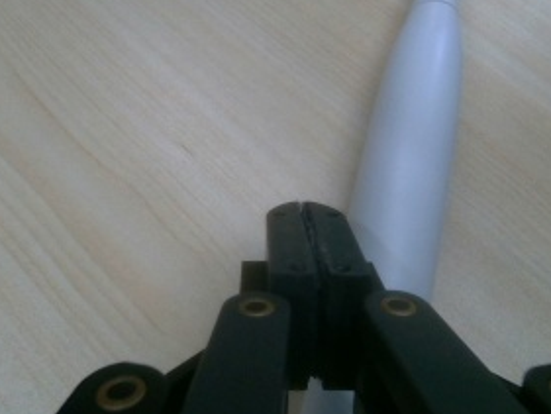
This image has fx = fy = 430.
Range to the spot at pixel <238, 338>? Give it in centimetres. Digits only.

6.3

What distance is the spot at pixel <61, 269> from the camera at? Give it in centimetres. Digits only.

12.2

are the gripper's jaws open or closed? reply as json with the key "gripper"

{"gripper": "closed"}

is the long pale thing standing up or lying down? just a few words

lying down on the surface

is the camera less than 9 centimetres away from the spot @ <410, 157>

No

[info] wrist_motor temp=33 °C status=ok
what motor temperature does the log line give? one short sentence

the log gives a wrist motor temperature of 33 °c.

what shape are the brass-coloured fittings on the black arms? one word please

round

